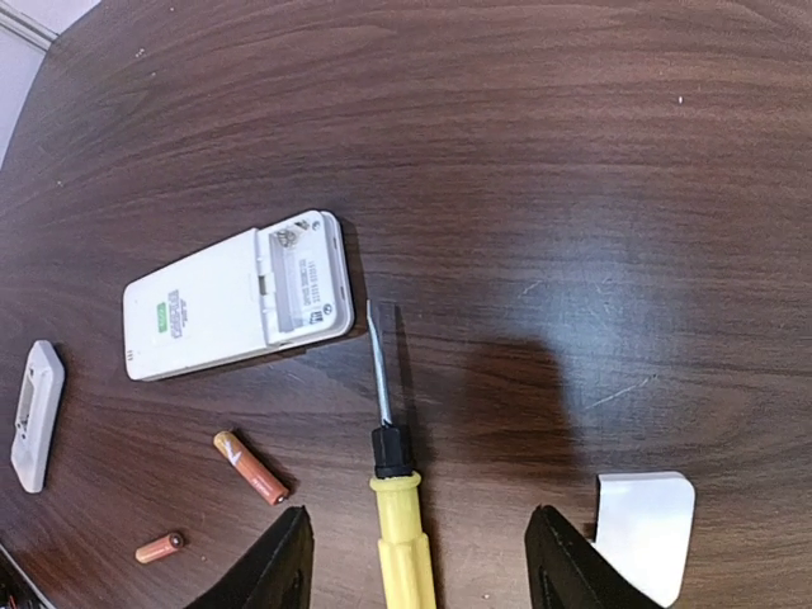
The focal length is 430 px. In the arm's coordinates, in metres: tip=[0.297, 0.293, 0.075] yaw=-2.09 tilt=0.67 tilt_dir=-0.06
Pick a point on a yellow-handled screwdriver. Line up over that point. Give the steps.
Yellow-handled screwdriver: at (404, 542)
Where the gripper would land: (476, 475)
Error right in the picture ≈ -0.025 m
Error up in the picture ≈ -0.027 m
Picture right, in the arm's axes = (cos(yaw), sin(yaw)) = (cos(-2.09), sin(-2.09)) = (-0.496, -0.868)
Picture up, in the arm's axes = (-sin(yaw), cos(yaw)) = (0.868, -0.496)
Move = error right × picture right + error up × picture up = -0.025 × (-0.496, -0.868) + (-0.027) × (0.868, -0.496) = (-0.011, 0.035) m
Target = tip + move = (0.297, 0.293) + (-0.011, 0.035) = (0.286, 0.328) m
Length of the move = √((-0.011)² + 0.035²) = 0.037 m
Lined up before the move (within 0.02 m)? 0.037 ≥ 0.02, so no
